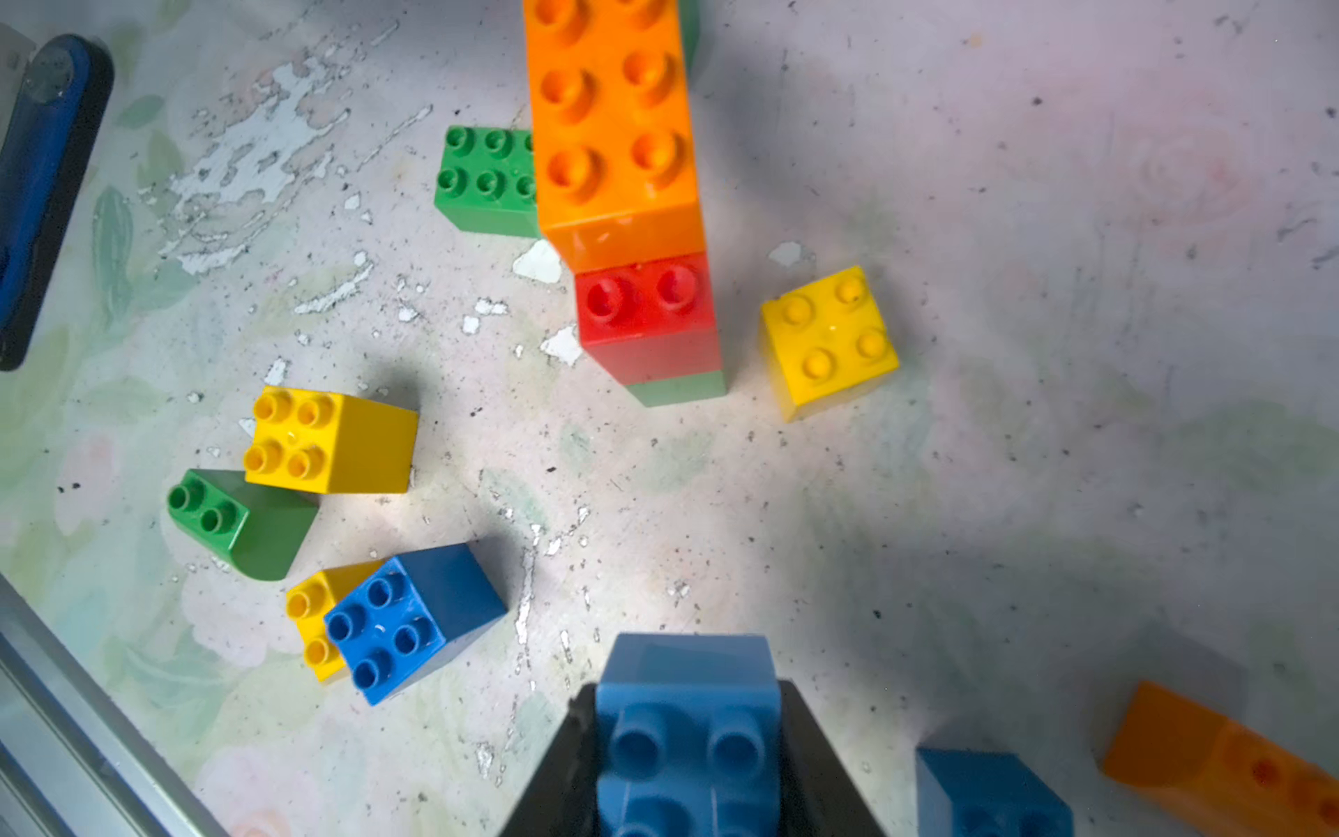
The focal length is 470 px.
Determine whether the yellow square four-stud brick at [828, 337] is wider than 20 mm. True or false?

true

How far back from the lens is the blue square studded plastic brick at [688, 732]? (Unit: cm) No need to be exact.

8 cm

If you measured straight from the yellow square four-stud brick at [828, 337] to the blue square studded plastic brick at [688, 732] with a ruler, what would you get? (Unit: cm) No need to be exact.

11 cm

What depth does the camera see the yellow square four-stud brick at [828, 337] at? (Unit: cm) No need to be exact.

14 cm

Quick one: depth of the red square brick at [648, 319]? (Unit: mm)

107 mm

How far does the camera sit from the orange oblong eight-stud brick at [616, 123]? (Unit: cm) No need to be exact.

9 cm

